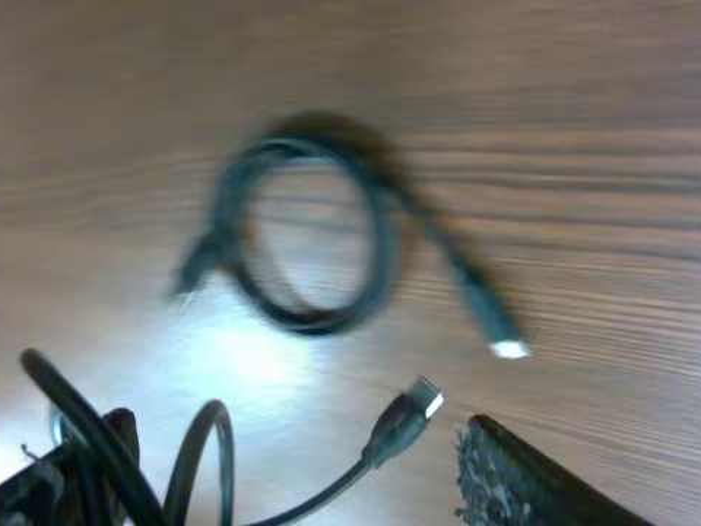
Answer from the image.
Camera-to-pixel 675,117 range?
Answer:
Around 0.134 m.
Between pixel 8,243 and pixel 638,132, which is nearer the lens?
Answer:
Pixel 638,132 is the nearer one.
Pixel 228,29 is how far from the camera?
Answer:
It's roughly 0.188 m from the lens.
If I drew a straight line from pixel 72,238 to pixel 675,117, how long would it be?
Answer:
Best guess: 0.310 m.
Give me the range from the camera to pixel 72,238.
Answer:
Looks like 0.291 m.
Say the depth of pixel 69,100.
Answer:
Around 0.249 m.
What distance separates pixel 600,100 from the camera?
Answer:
I'd say 0.140 m.
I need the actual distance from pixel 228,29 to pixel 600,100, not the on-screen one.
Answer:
I'd say 0.138 m.
